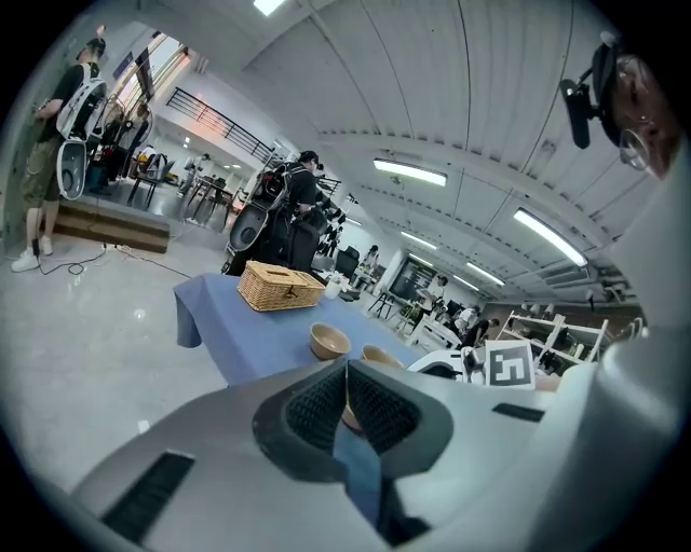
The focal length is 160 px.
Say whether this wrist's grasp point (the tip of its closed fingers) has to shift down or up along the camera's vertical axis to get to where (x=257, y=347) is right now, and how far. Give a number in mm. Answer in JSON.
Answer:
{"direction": "down", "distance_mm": 93}

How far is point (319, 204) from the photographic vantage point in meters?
3.038

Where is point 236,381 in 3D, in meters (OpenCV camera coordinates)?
(-0.205, 0.199, 0.249)

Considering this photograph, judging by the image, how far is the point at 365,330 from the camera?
70.1cm

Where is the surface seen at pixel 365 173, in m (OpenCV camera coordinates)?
(0.487, -2.353, 3.265)

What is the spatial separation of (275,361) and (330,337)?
186mm

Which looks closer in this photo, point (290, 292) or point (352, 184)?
point (290, 292)

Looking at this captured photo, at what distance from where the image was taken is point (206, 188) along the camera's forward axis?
2709 millimetres

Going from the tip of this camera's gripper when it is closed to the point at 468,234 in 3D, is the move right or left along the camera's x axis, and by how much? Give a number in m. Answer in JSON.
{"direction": "right", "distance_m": 2.660}

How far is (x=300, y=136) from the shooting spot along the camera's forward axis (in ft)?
9.115

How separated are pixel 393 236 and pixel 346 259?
96.62 inches

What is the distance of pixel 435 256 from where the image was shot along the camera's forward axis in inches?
172.41

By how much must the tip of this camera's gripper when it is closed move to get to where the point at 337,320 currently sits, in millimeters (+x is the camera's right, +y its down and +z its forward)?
(-34, 121, 536)

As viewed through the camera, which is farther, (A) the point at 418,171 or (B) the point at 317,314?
(A) the point at 418,171

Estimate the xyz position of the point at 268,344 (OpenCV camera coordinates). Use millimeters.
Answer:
(-167, 149, 328)

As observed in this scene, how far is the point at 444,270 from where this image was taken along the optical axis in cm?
434.9

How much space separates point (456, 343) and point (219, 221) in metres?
5.171

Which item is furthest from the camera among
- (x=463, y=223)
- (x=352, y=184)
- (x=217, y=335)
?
(x=352, y=184)

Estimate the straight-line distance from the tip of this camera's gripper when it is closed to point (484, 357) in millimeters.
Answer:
201

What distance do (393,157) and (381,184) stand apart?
4.056 ft

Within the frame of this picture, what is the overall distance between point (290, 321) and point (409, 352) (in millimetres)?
572

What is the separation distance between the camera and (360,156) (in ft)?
8.943

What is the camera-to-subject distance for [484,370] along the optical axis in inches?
6.22

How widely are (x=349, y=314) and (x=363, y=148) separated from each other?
9.636ft

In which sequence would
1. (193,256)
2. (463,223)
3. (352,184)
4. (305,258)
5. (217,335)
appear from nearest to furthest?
(217,335)
(305,258)
(193,256)
(463,223)
(352,184)

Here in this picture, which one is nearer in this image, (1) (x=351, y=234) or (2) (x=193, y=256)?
(2) (x=193, y=256)

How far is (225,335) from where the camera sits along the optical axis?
0.958 ft
